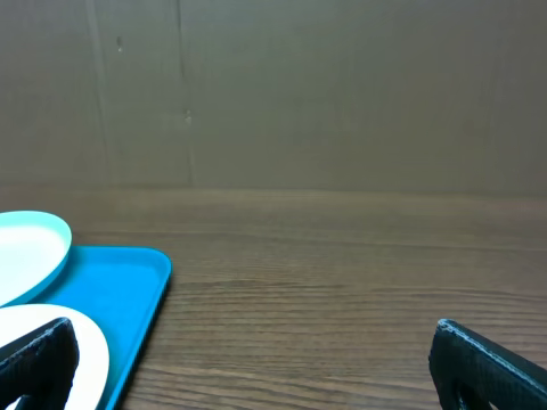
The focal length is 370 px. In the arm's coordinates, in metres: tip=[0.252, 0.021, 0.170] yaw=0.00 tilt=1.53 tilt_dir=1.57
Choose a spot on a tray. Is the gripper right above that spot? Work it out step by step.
Tray: at (137, 284)
Spot straight below the gripper: below the image
Gap right in the image ≈ -0.130 m
Gap up in the image ≈ 0.252 m
Image right, in the arm's axes = (cos(yaw), sin(yaw)) = (cos(0.00), sin(0.00)) = (1.000, 0.000)
Image up, in the arm's axes = (-sin(yaw), cos(yaw)) = (0.000, 1.000)
Move = gap right × image right + gap up × image up = -0.130 × (1.000, 0.000) + 0.252 × (0.000, 1.000) = (-0.130, 0.252) m
New position = tip + move = (0.252, 0.021) + (-0.130, 0.252) = (0.122, 0.273) m
Length of the move = √((-0.130)² + 0.252²) = 0.284 m
Lined up (within 0.02 m)? 0.284 ≥ 0.02, so no
